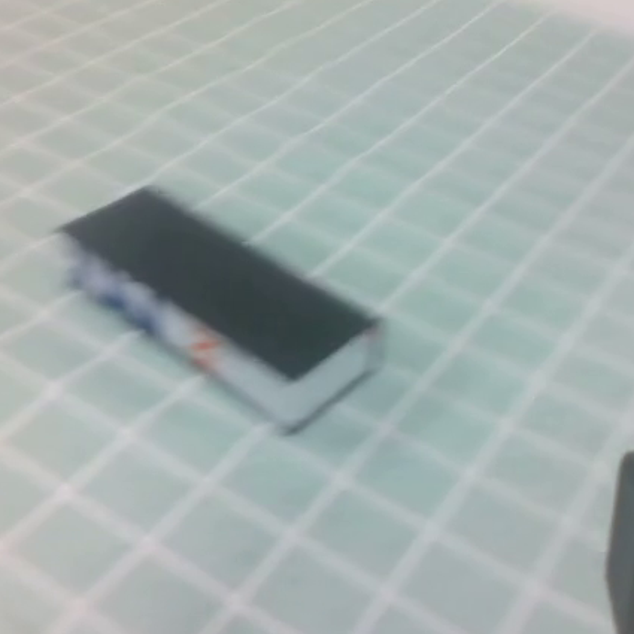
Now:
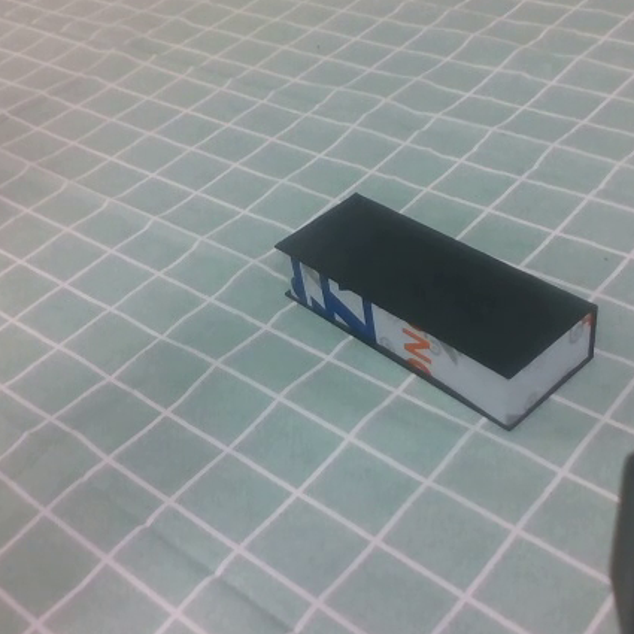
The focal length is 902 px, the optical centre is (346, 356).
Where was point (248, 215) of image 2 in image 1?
[32, 194]
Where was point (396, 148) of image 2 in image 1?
[196, 144]
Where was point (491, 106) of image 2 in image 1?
[295, 116]
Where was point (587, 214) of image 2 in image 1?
[379, 229]
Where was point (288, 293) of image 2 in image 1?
[72, 280]
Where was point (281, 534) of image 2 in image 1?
[42, 534]
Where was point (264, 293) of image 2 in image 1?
[45, 277]
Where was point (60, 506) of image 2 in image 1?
out of view
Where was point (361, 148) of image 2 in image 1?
[161, 140]
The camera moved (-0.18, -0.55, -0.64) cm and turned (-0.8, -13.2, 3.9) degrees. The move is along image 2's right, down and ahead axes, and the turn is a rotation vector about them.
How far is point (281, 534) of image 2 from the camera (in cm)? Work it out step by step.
Match in image 1: (42, 534)
Lens distortion: small
Corrected for the turn = (42, 534) rotated by (0.8, 13.2, -3.9) degrees = (272, 525)
Disparity in x = 272 - 281 = -9 px, too small to triangulate
Estimated depth ≈ 39.2 cm
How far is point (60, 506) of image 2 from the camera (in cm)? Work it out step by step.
Match in image 1: out of view, so can't triangulate
Estimated depth ≈ 41.9 cm
